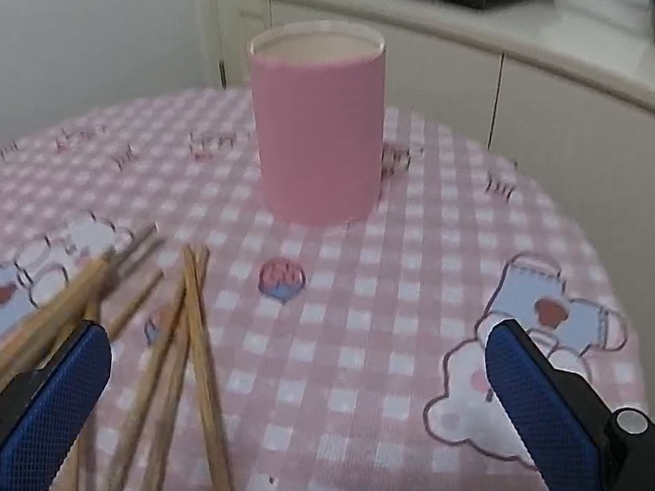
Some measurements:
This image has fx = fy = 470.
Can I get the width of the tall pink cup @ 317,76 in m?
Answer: ~0.075 m
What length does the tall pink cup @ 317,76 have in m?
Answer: ~0.134 m
